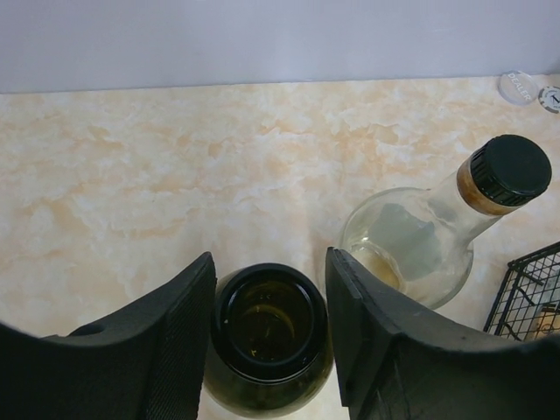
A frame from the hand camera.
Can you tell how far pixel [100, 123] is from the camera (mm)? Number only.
436
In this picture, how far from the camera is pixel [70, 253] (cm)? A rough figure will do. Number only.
38
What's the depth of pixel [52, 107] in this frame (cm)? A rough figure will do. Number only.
44
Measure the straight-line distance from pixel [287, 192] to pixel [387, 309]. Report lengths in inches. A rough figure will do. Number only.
13
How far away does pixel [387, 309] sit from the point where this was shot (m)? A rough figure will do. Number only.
0.09
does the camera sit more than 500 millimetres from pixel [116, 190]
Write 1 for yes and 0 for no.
0
